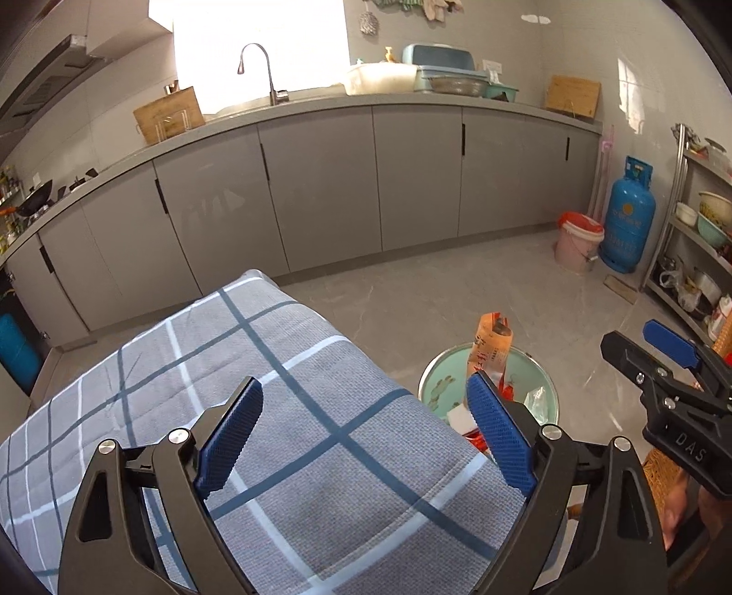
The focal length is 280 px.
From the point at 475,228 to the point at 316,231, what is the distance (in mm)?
810

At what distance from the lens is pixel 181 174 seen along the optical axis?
818 millimetres

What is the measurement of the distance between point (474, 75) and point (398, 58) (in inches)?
17.29

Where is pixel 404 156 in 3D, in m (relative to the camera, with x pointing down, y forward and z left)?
(-0.571, 1.044, -0.157)

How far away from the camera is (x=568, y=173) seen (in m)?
1.303

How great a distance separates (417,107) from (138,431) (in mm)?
1239

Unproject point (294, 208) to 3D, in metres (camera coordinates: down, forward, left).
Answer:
(-0.349, 1.052, 0.279)

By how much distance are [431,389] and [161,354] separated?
0.417m

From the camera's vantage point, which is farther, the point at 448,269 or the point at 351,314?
the point at 448,269

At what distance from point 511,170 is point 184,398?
1.542 metres

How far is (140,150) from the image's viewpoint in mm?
1024

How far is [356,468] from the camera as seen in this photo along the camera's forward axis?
209 millimetres

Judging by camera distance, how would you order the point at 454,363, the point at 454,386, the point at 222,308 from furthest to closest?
the point at 454,386 → the point at 454,363 → the point at 222,308

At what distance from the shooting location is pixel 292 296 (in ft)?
4.000

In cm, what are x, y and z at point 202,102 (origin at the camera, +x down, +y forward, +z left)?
(-101.9, 103.5, 84.6)

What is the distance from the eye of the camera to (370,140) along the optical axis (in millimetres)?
970

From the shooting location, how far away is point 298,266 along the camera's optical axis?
121.5 cm

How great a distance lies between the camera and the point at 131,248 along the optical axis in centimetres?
88.7

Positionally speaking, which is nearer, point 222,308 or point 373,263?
point 222,308

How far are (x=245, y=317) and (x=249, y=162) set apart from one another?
776mm

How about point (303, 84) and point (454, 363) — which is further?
point (303, 84)

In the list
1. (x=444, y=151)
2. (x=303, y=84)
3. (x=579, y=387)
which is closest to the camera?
(x=579, y=387)

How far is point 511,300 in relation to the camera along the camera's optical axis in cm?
109.8
